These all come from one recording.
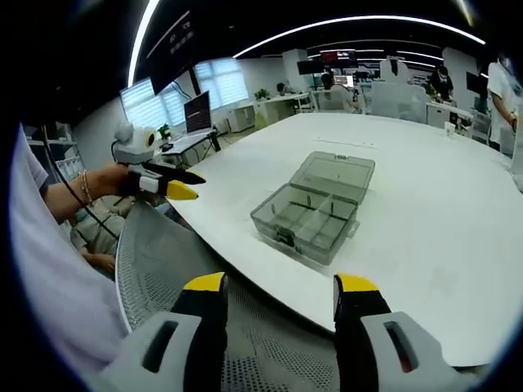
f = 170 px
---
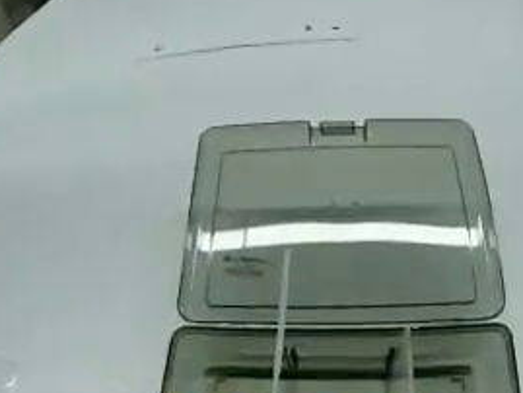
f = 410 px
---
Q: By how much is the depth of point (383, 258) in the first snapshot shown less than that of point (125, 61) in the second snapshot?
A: 29 centimetres.
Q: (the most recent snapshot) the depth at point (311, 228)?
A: 21 centimetres.
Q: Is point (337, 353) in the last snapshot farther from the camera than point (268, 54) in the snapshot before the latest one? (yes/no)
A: No.
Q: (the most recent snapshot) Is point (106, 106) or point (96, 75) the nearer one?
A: Point (106, 106).
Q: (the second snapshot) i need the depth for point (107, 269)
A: 28 centimetres.
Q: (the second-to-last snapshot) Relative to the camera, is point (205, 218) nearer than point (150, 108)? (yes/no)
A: Yes.
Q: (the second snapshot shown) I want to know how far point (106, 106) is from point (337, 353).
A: 37 centimetres.
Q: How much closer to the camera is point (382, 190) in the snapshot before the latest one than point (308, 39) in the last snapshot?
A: 12 centimetres.
